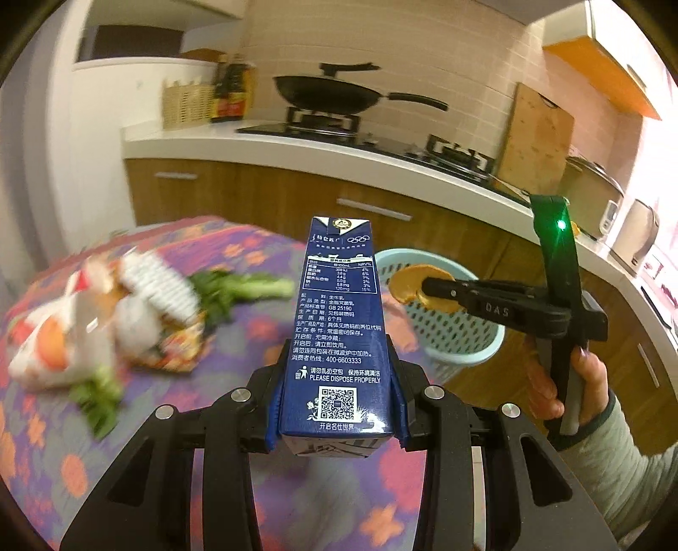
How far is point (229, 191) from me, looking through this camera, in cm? Depth: 51.8 cm.
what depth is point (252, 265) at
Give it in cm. Maybe 29.9 cm.
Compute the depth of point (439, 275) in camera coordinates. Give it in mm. Depth: 244 mm.
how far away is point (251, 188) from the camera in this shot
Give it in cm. Looks like 50.7 cm.
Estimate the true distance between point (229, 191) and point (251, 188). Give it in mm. Roughly 57 mm.
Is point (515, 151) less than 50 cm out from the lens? No
